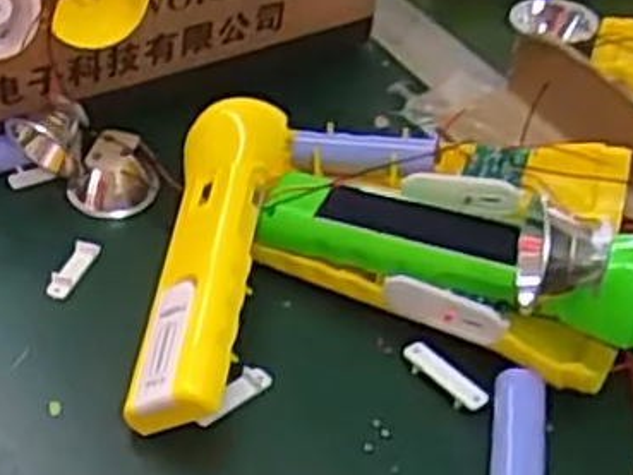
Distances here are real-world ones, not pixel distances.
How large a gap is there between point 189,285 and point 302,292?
0.212 feet

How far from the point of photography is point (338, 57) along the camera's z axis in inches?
24.22

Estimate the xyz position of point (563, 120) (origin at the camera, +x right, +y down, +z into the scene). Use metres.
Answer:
(0.114, -0.056, 0.554)

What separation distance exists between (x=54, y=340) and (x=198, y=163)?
4.05 inches

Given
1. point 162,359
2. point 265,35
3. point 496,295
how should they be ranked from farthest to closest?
1. point 265,35
2. point 496,295
3. point 162,359

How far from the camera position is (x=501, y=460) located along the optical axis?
414mm

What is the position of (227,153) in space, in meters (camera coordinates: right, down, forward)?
(-0.041, -0.037, 0.474)

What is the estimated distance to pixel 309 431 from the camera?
1.387 feet

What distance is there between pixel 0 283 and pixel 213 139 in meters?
0.12

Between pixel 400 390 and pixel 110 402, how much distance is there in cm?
11.6

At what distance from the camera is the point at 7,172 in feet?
1.68

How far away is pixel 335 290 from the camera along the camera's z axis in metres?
0.47

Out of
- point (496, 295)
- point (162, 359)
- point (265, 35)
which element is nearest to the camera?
point (162, 359)

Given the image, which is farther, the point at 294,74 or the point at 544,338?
the point at 294,74

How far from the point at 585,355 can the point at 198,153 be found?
0.18 m

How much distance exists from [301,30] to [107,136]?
0.479 feet

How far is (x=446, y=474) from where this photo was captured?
0.41 m

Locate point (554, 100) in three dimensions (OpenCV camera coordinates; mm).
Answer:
(110, -66, 557)

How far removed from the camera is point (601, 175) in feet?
1.59

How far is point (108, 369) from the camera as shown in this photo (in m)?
0.42

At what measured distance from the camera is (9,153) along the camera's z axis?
507 millimetres

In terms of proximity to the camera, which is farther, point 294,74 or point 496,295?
point 294,74
